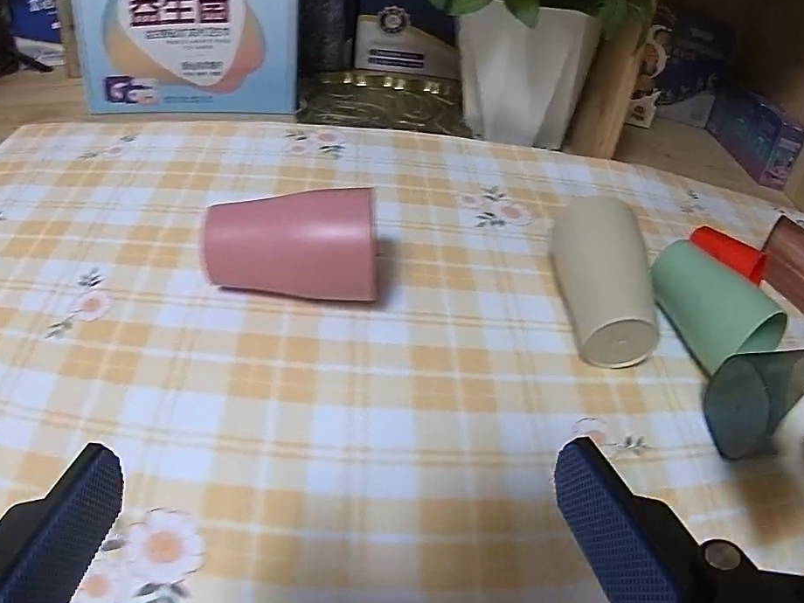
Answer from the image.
If the image were spun a whole turn in its own plane, would the pink cup located at (312, 243) lie to the left or right of the teal cup located at (720, 314)?
Answer:
left
A speaker who always confuses left and right asks for 'the right one' of the teal cup located at (720, 314) and the beige cup located at (593, 243) in this picture. Which do they actually want, the teal cup located at (720, 314) or the beige cup located at (593, 243)?
Answer:
the beige cup
Suppose the right side of the image were blacked out. Would the beige cup located at (593, 243) be hidden?
Answer:
yes
